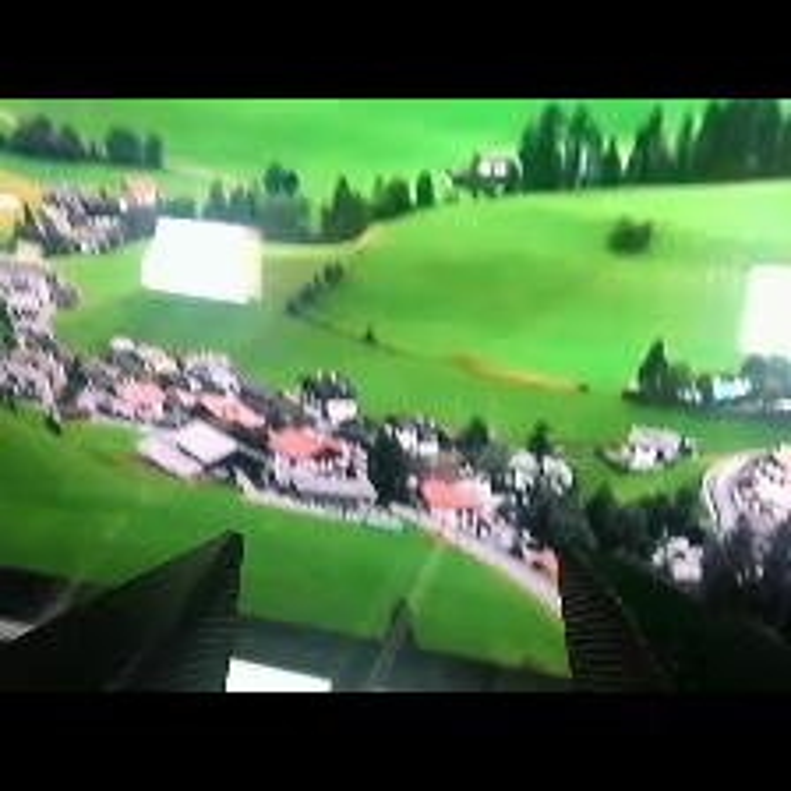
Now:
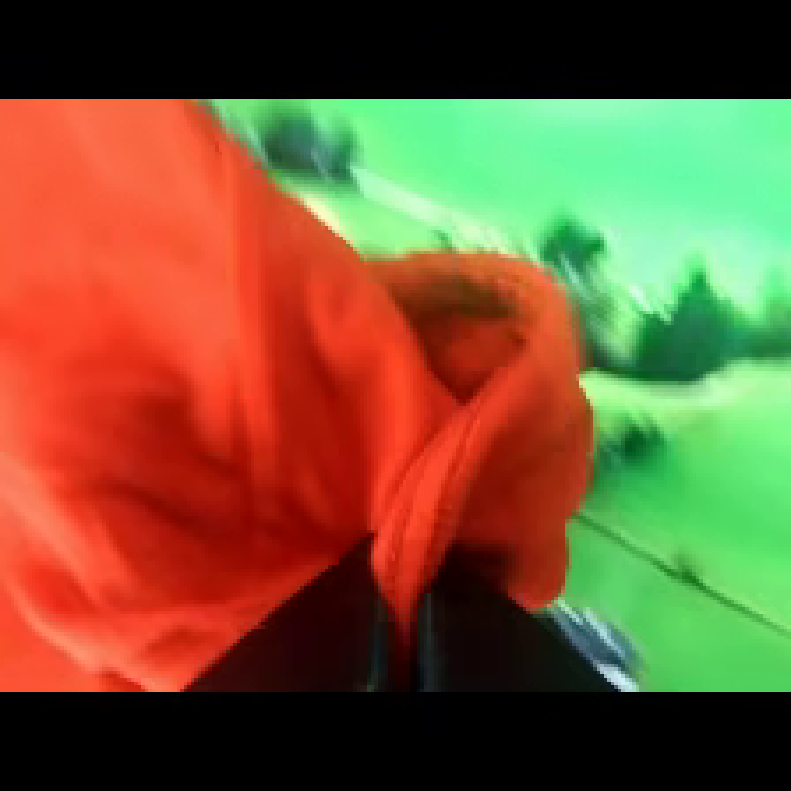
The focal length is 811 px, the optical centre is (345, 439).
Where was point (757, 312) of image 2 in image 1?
[370, 192]
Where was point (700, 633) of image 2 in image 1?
[387, 378]
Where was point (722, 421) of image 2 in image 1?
[369, 255]
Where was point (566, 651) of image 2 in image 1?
on the gripper
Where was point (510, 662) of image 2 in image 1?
on the gripper
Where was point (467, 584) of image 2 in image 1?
on the gripper
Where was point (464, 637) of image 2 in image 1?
on the gripper
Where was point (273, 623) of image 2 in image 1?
on the gripper
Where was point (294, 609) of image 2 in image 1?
on the gripper
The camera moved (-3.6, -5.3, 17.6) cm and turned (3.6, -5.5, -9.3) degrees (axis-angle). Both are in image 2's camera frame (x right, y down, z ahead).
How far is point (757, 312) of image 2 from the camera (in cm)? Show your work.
In image 1: (370, 192)
Lens distortion: small
With the camera's turn undone = (370, 192) rotated by (-3.6, 5.5, 9.3) degrees = (482, 258)
Disparity in x = 482 − 757 = -275 px
Pixels from centre = 482 − 345 = 137 px
Depth = (focal length × move right − pixels from centre × move ahead) ÷ disparity = (811 × (-3.6) − 137 × 17.6) ÷ (-275) = (-2919.6 − 2411.2) ÷ (-275) = -5330.8 ÷ (-275) = 19.4 cm
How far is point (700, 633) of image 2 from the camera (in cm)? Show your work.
In image 1: (387, 378)
Lens distortion: small
With the camera's turn undone = (387, 378) rotated by (-3.6, 5.5, 9.3) degrees = (470, 443)
Disparity in x = 470 − 700 = -230 px
Pixels from centre = 470 − 345 = 125 px
Depth = (focal length × move right − pixels from centre × move ahead) ÷ disparity = (811 × (-3.6) − 125 × 17.6) ÷ (-230) = (-2919.6 − 2200) ÷ (-230) = -5119.6 ÷ (-230) = 22.3 cm
